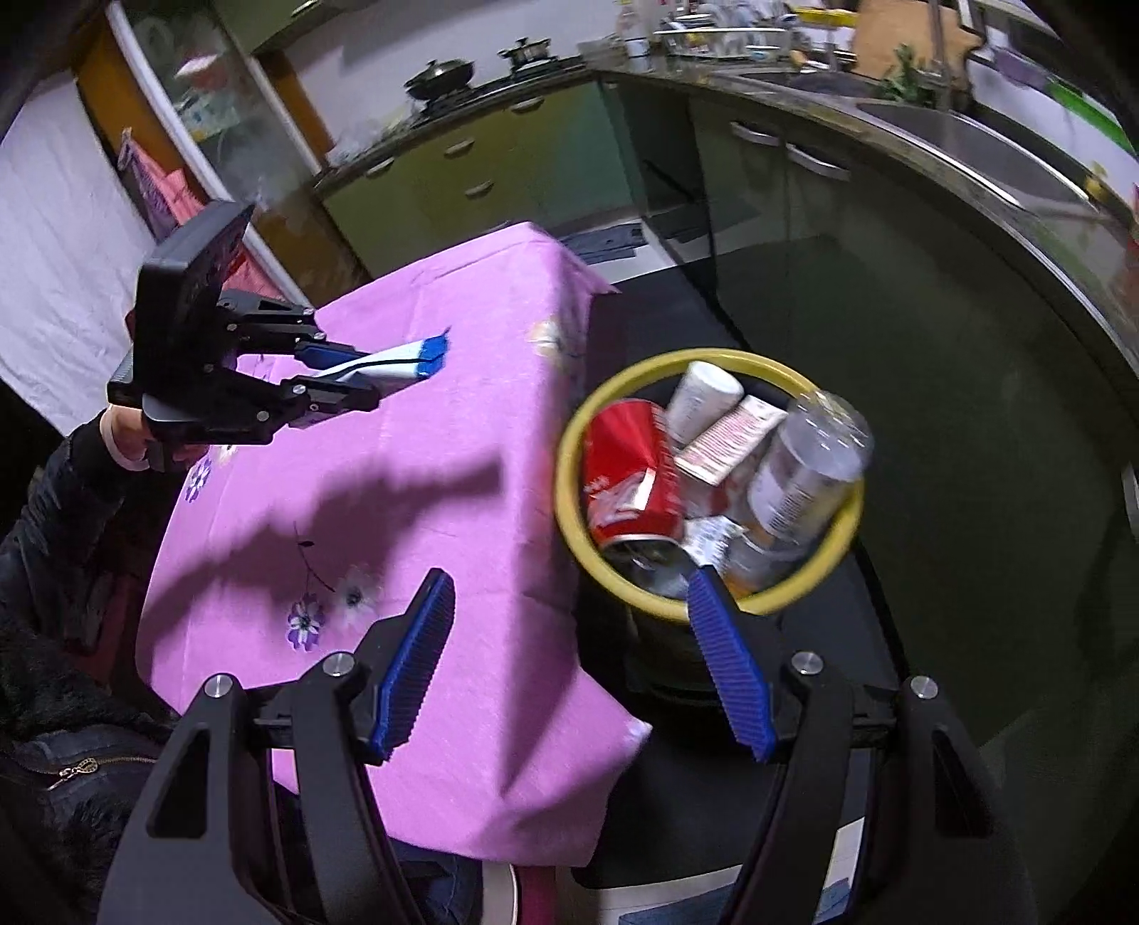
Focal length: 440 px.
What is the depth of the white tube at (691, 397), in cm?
35.7
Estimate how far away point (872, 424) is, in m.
0.587
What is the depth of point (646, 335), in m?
1.343
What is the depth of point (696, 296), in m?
1.382
